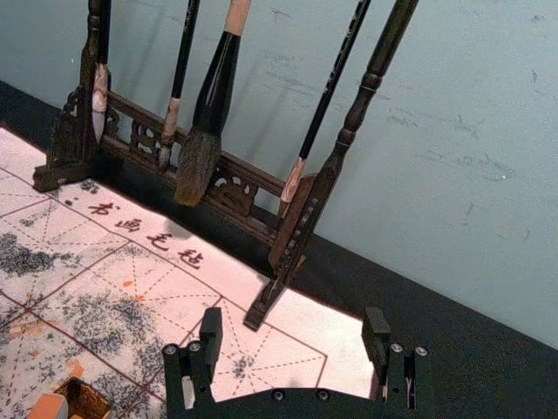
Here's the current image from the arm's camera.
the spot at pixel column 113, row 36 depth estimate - 17 inches
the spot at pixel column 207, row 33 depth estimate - 15 inches
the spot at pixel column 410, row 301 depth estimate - 15 inches
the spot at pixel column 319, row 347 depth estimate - 11 inches
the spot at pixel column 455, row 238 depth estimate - 15 inches
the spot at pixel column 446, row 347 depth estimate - 13 inches
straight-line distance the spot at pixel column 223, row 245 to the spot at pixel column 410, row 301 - 8 inches
